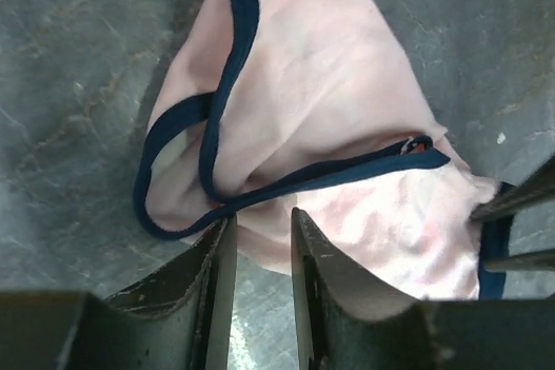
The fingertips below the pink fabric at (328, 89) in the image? yes
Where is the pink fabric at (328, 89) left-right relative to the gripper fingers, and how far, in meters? 0.023 m to the right
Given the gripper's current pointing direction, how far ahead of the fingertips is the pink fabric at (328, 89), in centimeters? ~3.4 cm
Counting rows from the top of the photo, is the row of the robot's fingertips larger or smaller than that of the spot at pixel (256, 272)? smaller
